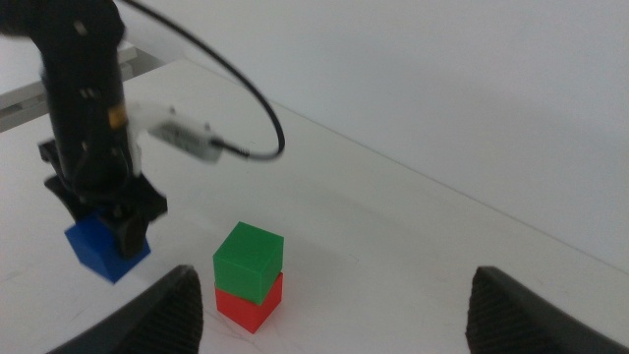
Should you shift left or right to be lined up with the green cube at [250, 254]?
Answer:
left
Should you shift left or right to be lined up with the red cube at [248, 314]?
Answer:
left
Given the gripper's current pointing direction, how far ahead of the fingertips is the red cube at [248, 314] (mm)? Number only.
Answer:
277
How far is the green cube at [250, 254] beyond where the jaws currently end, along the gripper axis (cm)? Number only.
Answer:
26.8
